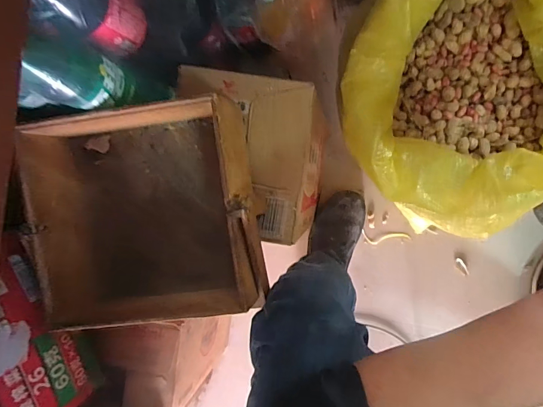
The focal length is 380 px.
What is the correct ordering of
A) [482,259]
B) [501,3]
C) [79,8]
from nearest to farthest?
[79,8], [501,3], [482,259]

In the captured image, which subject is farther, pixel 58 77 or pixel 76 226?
pixel 76 226

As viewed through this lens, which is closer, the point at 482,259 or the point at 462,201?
the point at 462,201

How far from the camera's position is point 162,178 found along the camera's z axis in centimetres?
56.5

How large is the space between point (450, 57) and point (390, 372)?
1.500 feet

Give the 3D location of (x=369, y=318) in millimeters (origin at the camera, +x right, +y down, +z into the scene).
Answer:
(218, 253, 801)

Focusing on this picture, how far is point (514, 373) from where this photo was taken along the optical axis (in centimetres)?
21.1

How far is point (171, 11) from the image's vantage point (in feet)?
1.78

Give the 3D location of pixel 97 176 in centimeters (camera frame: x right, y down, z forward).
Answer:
(-23.7, -3.7, 56.5)

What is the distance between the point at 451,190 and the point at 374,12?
245 mm

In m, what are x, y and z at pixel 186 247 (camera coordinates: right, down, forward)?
(-0.121, 0.065, 0.578)

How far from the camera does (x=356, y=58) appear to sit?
0.46 metres

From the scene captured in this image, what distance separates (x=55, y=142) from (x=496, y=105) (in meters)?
0.60

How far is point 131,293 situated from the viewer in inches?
22.40

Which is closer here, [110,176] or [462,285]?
[110,176]

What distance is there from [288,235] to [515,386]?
340mm

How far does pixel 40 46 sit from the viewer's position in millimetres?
391

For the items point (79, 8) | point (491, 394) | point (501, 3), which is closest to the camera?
point (491, 394)

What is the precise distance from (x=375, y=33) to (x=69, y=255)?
1.621 feet

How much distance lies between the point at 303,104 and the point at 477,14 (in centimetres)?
27.7

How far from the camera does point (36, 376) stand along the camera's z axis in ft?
1.72

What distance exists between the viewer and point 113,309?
0.56 m

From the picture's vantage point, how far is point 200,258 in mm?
576
